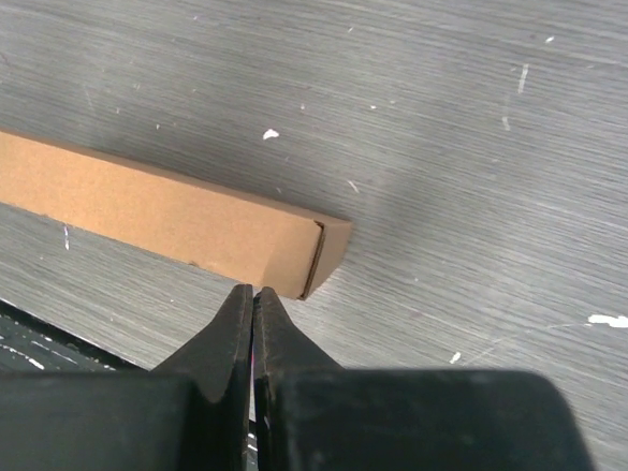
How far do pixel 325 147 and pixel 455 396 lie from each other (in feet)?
0.912

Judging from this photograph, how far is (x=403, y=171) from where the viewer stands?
0.976 ft

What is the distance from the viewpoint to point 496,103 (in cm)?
28.7

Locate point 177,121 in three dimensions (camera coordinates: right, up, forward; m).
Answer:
(-0.096, 0.080, 0.318)

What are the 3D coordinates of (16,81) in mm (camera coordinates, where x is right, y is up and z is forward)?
(-231, 120, 335)

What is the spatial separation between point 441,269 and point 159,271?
192 millimetres

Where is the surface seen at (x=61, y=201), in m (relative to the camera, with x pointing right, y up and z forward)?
(-0.106, 0.015, 0.184)

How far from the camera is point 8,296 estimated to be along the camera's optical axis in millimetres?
348

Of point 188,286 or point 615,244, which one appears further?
point 188,286

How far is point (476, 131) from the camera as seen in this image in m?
0.290

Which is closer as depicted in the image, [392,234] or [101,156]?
[101,156]

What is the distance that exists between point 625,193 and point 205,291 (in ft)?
0.858

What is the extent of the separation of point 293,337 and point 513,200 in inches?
9.04

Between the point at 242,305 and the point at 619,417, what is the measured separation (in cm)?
27.0

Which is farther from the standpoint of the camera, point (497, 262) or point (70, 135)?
point (70, 135)

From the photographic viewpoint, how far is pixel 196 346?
92 millimetres

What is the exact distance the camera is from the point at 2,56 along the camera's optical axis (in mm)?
336

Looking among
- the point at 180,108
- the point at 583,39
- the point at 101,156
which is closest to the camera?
the point at 101,156

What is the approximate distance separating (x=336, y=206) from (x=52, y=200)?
172 mm

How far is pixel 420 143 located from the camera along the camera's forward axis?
29.5cm

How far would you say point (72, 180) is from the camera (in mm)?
184

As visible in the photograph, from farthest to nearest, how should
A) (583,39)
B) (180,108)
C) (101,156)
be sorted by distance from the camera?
(180,108)
(583,39)
(101,156)

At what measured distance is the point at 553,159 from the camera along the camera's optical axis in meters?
0.285
